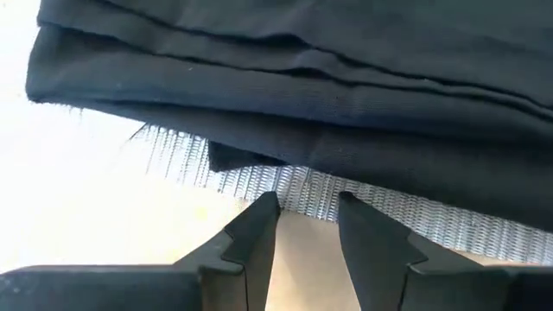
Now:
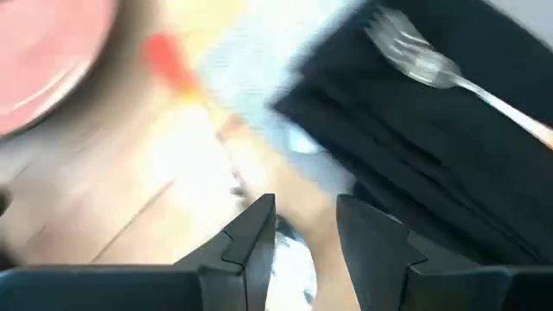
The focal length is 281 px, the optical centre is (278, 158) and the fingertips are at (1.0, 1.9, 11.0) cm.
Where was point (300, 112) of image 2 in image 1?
[57, 82]
